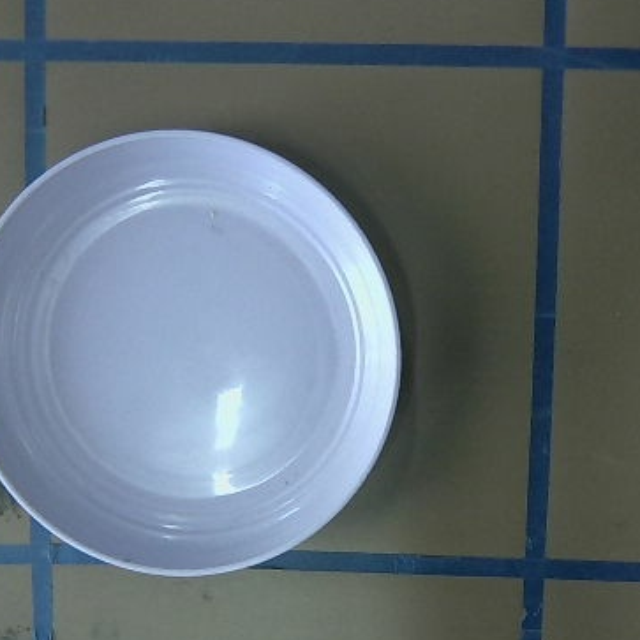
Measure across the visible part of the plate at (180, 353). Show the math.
Physical size ≈ 20.1 cm
Edges: (178, 131), (178, 575)
Size in pixels = 575 − 131 = 444 px
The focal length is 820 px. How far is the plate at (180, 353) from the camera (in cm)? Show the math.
Depth = focal length × physical size ÷ size in pixels = 820 × 20.1 ÷ 444 = 37.1 cm
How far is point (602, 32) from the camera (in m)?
0.375
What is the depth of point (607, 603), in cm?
39.5
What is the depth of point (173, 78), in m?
0.382
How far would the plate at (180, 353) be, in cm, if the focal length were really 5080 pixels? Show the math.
Depth = focal length × physical size ÷ size in pixels = 5080 × 20.1 ÷ 444 = 230.0 cm
